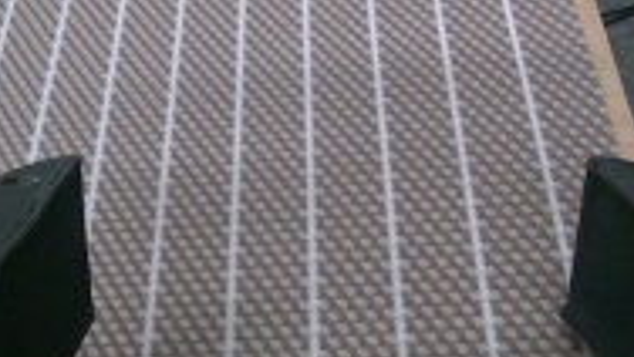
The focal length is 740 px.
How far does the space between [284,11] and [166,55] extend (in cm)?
2.5

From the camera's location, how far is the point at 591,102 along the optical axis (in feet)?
0.429

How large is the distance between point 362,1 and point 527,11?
1.26 inches

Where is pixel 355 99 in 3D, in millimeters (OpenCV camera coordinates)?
(7, -15, 135)

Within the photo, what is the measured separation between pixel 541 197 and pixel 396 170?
0.078 feet

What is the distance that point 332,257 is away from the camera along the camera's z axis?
0.391 feet

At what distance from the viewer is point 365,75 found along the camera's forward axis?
0.138 m

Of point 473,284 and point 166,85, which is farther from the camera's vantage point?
point 166,85

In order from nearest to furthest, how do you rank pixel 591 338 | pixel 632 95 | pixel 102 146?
pixel 591 338, pixel 102 146, pixel 632 95

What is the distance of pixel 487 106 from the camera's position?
0.434ft

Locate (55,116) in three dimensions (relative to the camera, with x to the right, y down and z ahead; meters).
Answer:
(-0.051, -0.012, 0.140)

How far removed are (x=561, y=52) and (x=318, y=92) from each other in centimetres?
4.5

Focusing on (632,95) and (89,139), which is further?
(632,95)

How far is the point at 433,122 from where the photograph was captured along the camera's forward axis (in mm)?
131

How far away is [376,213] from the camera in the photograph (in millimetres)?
123

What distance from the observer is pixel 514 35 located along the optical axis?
0.459 ft

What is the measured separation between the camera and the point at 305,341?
0.113 metres

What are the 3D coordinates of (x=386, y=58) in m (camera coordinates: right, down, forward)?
(0.013, -0.023, 0.140)

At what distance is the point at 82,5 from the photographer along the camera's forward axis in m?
0.154

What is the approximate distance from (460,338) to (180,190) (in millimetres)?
53

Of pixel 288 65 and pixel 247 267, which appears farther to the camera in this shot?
pixel 288 65

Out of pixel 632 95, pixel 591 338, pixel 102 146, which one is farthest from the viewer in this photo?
pixel 632 95

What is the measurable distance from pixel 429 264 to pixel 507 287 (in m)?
0.012
